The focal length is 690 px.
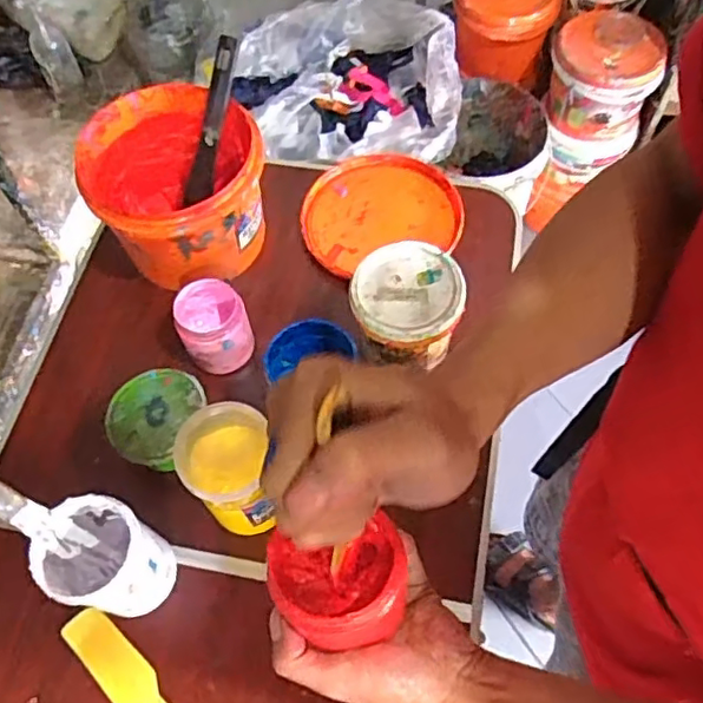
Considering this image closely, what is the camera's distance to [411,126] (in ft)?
4.816

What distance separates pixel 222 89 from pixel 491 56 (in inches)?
33.70

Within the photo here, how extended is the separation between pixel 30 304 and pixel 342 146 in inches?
32.34

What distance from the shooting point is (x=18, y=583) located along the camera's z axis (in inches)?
30.26

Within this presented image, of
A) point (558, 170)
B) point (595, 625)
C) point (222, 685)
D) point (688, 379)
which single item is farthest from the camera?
point (558, 170)

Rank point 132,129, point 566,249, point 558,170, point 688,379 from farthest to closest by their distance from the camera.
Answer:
1. point 558,170
2. point 132,129
3. point 566,249
4. point 688,379

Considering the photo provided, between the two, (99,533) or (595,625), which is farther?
(99,533)

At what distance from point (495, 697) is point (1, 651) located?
58.6 centimetres

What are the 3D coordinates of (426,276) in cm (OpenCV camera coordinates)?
(8.5, -8.5, 78.1)

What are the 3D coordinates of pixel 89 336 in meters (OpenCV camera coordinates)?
(-0.362, -0.020, 0.947)

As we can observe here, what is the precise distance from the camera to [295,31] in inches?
62.86

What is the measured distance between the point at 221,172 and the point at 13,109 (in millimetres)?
1344

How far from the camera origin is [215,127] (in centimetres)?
86.8

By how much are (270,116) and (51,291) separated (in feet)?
2.197

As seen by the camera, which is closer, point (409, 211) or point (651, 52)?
point (409, 211)

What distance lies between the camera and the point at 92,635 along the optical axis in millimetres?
722

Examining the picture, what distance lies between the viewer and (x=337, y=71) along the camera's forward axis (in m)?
1.559

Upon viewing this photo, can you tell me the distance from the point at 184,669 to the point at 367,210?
622 millimetres

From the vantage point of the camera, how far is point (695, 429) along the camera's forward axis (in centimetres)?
33.5

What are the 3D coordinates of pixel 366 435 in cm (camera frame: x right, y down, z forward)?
(0.5, 3.1, 24.9)

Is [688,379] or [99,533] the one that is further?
[99,533]

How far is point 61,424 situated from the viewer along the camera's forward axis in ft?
3.102

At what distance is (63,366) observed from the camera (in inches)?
37.07
